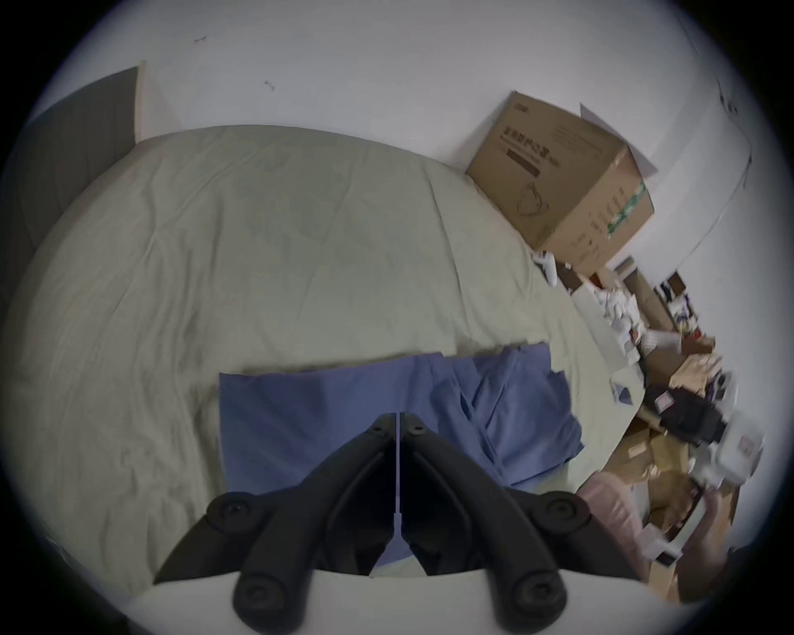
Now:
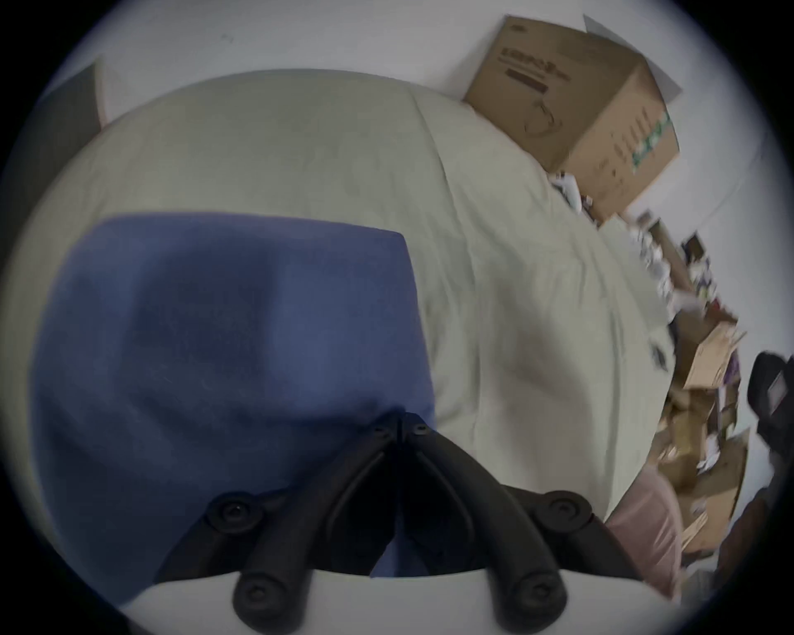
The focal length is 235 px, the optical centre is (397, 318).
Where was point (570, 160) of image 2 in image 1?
[552, 238]
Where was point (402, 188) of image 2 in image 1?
[444, 304]
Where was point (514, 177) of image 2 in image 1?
[506, 273]
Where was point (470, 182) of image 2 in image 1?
[479, 290]
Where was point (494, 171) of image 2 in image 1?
[493, 272]
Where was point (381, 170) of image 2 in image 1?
[431, 290]
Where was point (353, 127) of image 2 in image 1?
[405, 243]
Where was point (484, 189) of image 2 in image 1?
[487, 294]
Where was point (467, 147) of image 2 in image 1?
[475, 252]
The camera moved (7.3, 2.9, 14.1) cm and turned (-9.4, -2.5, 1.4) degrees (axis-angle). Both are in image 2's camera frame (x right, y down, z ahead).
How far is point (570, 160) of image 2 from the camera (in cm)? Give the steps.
Match in image 1: (552, 238)
Lens distortion: too large to triangulate
Depth ≈ 40.0 cm
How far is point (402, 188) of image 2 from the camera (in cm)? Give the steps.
Match in image 1: (444, 304)
Lens distortion: too large to triangulate
Depth ≈ 16.4 cm
